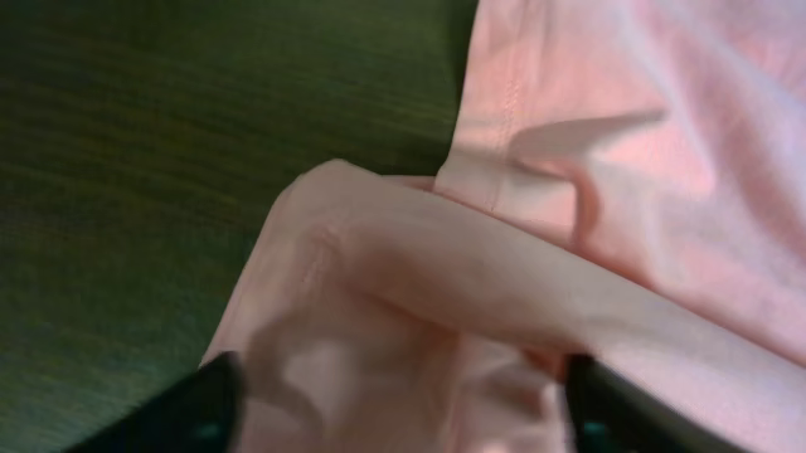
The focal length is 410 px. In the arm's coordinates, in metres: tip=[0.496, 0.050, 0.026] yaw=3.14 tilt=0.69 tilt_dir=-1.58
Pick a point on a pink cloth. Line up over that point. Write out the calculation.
Pink cloth: at (412, 308)
Going straight down, the gripper lands at: (400, 361)
Error right in the picture ≈ 0.003 m
Error up in the picture ≈ 0.015 m
Picture right, in the arm's axes = (cos(yaw), sin(yaw)) = (cos(3.14), sin(3.14)) = (-1.000, 0.002)
Picture up, in the arm's axes = (-sin(yaw), cos(yaw)) = (-0.002, -1.000)
Move = error right * picture right + error up * picture up = 0.003 * (-1.000, 0.002) + 0.015 * (-0.002, -1.000) = (-0.003, -0.015) m
Target = tip + move = (0.496, 0.050) + (-0.003, -0.015) = (0.493, 0.035) m
Distance to move = sqrt((-0.003)^2 + (-0.015)^2) = 0.015 m
Already lined up (within 0.02 m)? 0.015 < 0.02, so yes
